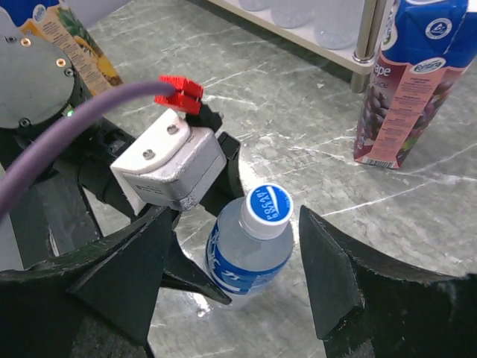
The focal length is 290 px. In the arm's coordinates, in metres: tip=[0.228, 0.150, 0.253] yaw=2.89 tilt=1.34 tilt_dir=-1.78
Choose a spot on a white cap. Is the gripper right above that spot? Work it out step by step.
White cap: pixel (267, 206)
Spot straight below the gripper: (247, 234)
Error right in the picture ≈ 0.014 m
Error up in the picture ≈ 0.012 m
Picture right, in the arm's axes = (cos(yaw), sin(yaw)) = (cos(2.89), sin(2.89)) = (-0.969, 0.249)
Picture up, in the arm's axes = (-sin(yaw), cos(yaw)) = (-0.249, -0.969)
Move = error right × picture right + error up × picture up = 0.014 × (-0.969, 0.249) + 0.012 × (-0.249, -0.969) = (-0.017, -0.008) m
Target = tip + move = (0.228, 0.150) + (-0.017, -0.008) = (0.211, 0.142) m
Length of the move = √((-0.017)² + (-0.008)²) = 0.019 m
Lined up (within 0.02 m)? 0.019 < 0.02, so yes
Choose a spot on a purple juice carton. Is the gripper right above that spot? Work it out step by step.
Purple juice carton: pixel (428, 50)
Spot straight below the gripper: (247, 234)
Error right in the picture ≈ 0.143 m
Error up in the picture ≈ 0.143 m
Picture right, in the arm's axes = (cos(yaw), sin(yaw)) = (cos(2.89), sin(2.89)) = (-0.969, 0.249)
Picture up, in the arm's axes = (-sin(yaw), cos(yaw)) = (-0.249, -0.969)
Move = error right × picture right + error up × picture up = 0.143 × (-0.969, 0.249) + 0.143 × (-0.249, -0.969) = (-0.174, -0.103) m
Target = tip + move = (0.228, 0.150) + (-0.174, -0.103) = (0.054, 0.047) m
Length of the move = √((-0.174)² + (-0.103)²) = 0.202 m
Lined up (within 0.02 m)? 0.202 ≥ 0.02, so no
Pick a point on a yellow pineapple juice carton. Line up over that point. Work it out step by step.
Yellow pineapple juice carton: pixel (48, 20)
Spot straight below the gripper: (247, 234)
Error right in the picture ≈ -0.286 m
Error up in the picture ≈ 0.321 m
Picture right, in the arm's axes = (cos(yaw), sin(yaw)) = (cos(2.89), sin(2.89)) = (-0.969, 0.249)
Picture up, in the arm's axes = (-sin(yaw), cos(yaw)) = (-0.249, -0.969)
Move = error right × picture right + error up × picture up = -0.286 × (-0.969, 0.249) + 0.321 × (-0.249, -0.969) = (0.197, -0.382) m
Target = tip + move = (0.228, 0.150) + (0.197, -0.382) = (0.425, -0.232) m
Length of the move = √(0.197² + (-0.382)²) = 0.430 m
Lined up already (within 0.02 m)? 0.430 ≥ 0.02, so no
